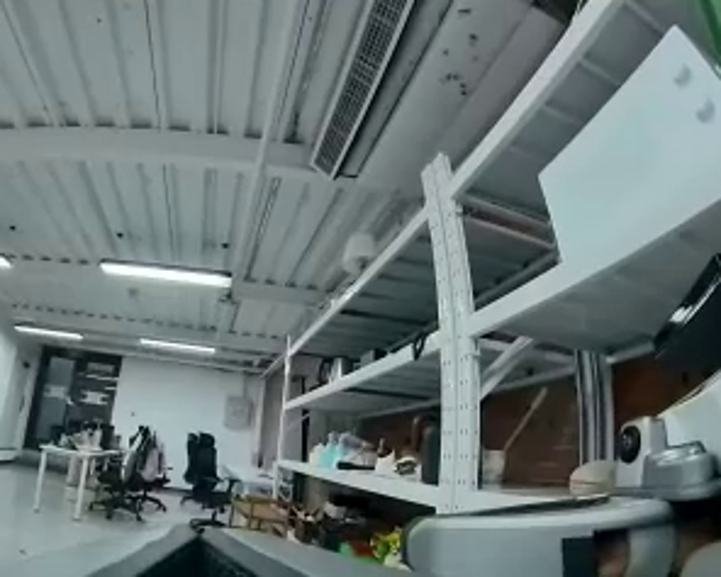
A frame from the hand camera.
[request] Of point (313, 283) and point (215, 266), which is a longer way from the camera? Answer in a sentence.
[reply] Of point (313, 283) and point (215, 266), the more distant from the viewpoint is point (313, 283).
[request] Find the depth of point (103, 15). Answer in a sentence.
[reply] The z-distance from the camera to point (103, 15) is 1.31 meters.
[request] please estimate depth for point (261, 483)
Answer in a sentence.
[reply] From where the picture was taken, point (261, 483) is about 3.42 meters away.
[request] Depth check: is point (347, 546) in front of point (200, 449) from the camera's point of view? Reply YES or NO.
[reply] YES.
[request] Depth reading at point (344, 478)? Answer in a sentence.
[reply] Along the camera's viewing axis, point (344, 478) is 1.47 meters out.
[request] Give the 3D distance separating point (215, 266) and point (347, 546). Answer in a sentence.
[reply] As the crow flies, point (215, 266) to point (347, 546) is 2.96 meters.
